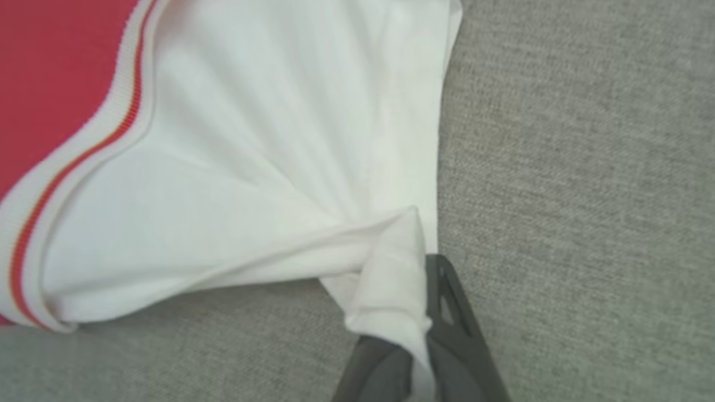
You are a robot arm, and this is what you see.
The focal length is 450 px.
Please report the distance between the lens and the point at (463,212). Use millimeters. No need to be exact. Format: JSON
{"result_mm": 110}

In terms of distance from the camera, does the point at (583,296) exceed the point at (65,15)? Format: JSON
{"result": false}

Quick one: the point at (617,370) nearer the lens than the point at (227,365)? Format: JSON
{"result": true}

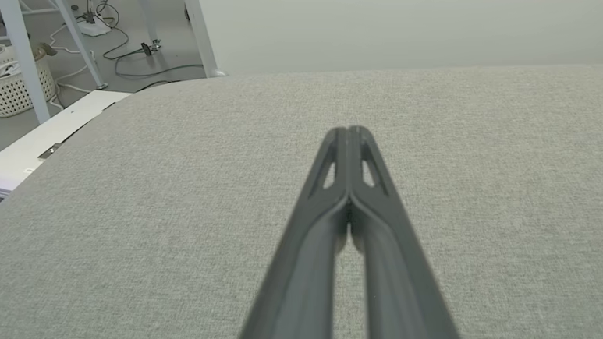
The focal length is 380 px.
Please report the distance between the lens and the point at (511,49). Use millimeters. No need to be exact. Format: JSON
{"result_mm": 616}

In terms of distance from the camera, does the point at (341,66) exceed the point at (294,140)? Format: JSON
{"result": true}

Quick one: the point at (535,286) nearer the lens than the point at (125,157)? Format: JSON
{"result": true}

